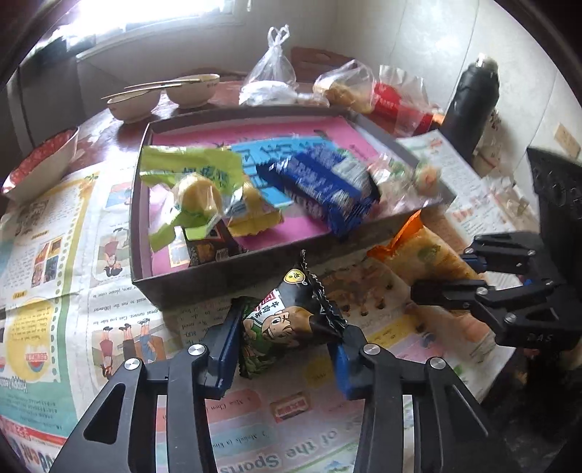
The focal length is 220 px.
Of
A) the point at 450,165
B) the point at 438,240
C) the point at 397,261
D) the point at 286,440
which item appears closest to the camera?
the point at 286,440

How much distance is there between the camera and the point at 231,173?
153mm

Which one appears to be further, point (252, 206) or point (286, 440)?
point (252, 206)

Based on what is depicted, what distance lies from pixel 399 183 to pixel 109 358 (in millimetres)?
261

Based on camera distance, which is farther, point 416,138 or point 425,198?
point 416,138

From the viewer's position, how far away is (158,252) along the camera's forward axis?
5.39 inches

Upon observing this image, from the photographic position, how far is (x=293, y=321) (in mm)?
89

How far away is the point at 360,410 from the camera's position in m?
0.103

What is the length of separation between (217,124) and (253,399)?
0.967 ft

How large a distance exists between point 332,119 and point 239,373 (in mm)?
350

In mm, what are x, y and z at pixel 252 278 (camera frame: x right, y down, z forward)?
(-21, 17, 134)

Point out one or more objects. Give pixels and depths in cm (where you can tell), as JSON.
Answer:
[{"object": "dark snack packet", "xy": [291, 320], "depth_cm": 9.0}, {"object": "green packet", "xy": [189, 171]}, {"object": "grey tray", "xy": [204, 287], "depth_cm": 12.0}, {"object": "blue packet", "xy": [327, 182], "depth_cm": 13.1}, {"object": "black bottle", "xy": [473, 95]}]

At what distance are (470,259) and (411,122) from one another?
406 millimetres

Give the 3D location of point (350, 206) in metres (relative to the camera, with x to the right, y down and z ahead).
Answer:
(0.038, -0.025, 0.127)

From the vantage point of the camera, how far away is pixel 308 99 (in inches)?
12.56

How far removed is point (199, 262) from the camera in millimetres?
124

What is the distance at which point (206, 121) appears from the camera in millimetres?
242

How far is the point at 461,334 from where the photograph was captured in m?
0.139
